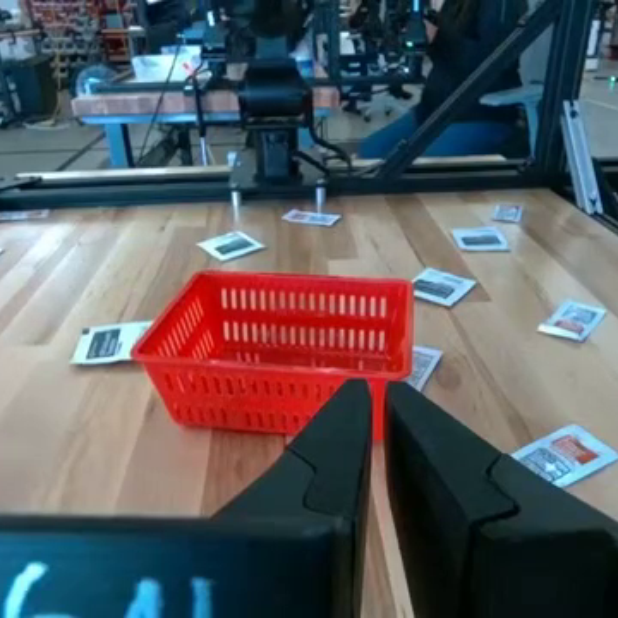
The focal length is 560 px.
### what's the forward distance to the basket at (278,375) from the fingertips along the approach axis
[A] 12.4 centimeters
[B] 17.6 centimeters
B

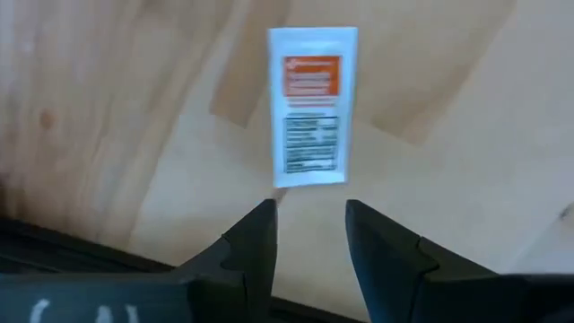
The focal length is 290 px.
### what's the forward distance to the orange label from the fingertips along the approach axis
1.6 centimeters

